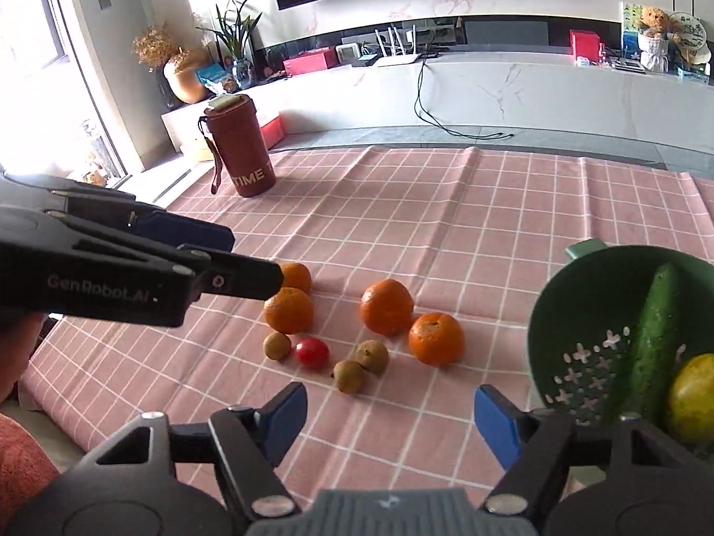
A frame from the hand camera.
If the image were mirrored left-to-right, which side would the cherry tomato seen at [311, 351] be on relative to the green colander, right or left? right
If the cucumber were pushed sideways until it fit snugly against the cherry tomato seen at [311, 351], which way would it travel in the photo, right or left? left
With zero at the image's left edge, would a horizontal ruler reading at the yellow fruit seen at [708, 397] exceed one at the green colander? yes
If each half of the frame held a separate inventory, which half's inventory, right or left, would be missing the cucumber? left
